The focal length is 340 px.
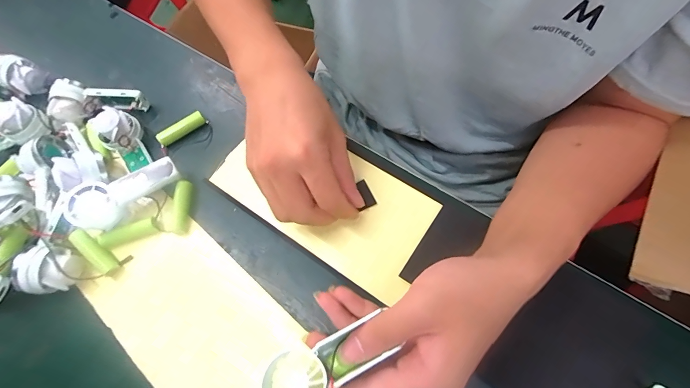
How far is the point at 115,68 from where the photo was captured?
405 millimetres

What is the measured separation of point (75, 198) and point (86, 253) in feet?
0.165

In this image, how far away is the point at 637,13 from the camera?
0.191m

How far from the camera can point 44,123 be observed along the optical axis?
344mm

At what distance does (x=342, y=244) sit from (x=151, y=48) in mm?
343

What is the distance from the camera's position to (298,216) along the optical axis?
0.266 meters

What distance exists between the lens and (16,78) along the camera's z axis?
365mm

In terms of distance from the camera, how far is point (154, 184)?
12.22 inches

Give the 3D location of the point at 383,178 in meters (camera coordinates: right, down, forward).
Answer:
(0.036, -0.015, 0.318)

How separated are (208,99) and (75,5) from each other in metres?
0.263

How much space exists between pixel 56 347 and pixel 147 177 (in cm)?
15.6

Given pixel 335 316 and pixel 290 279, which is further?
pixel 290 279

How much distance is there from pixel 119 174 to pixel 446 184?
372mm

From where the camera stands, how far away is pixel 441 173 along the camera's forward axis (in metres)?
0.419

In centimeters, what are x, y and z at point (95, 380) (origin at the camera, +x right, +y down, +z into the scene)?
(-19.9, 14.9, 26.8)

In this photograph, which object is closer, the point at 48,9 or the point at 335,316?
the point at 335,316

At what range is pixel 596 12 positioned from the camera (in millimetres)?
205

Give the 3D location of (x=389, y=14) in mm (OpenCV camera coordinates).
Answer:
(33, -132, 251)

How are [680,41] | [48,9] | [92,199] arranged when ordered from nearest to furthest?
1. [680,41]
2. [92,199]
3. [48,9]

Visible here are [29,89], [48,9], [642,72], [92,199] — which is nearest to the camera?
[642,72]

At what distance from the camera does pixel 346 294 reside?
0.823 ft

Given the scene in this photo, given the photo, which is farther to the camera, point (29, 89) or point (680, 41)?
point (29, 89)

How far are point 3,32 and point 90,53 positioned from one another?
0.124 meters
